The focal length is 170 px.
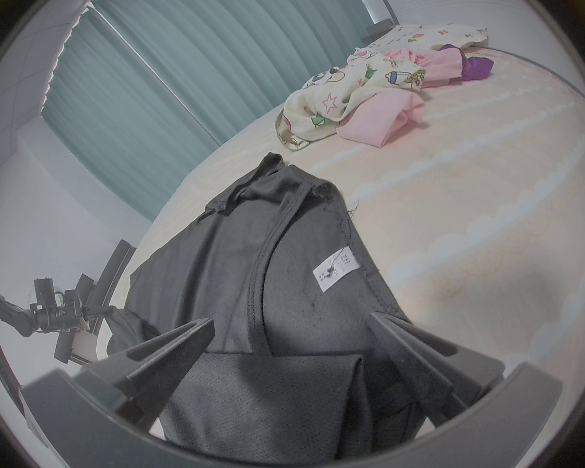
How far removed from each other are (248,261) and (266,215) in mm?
57

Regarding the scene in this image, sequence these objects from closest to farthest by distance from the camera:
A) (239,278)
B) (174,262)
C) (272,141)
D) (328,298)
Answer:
(328,298), (239,278), (174,262), (272,141)

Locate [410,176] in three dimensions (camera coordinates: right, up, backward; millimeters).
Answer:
(102, 49, -124)

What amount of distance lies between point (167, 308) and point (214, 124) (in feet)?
5.314

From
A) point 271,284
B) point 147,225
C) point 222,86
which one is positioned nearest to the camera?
point 271,284

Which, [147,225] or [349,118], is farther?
[147,225]

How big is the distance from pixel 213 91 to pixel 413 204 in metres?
1.676

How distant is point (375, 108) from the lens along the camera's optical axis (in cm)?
15.9

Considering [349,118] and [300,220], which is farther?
[349,118]

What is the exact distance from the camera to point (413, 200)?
0.112 meters

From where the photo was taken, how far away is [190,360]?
2.30 inches

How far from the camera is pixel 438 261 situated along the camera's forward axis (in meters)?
0.080

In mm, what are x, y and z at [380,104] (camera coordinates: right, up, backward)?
(103, 151, -155)

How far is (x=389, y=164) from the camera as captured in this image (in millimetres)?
145

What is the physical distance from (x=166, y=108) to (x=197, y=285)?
5.934 feet

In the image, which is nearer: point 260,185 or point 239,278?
point 239,278

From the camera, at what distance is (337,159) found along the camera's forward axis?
19.3 centimetres

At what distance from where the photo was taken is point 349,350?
0.255ft

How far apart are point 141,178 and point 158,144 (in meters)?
0.546

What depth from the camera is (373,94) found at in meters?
0.167

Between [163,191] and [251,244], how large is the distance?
2.270m

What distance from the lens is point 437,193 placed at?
10.2 centimetres

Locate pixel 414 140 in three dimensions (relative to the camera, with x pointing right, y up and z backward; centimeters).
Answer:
(13.3, 10.1, -14.5)
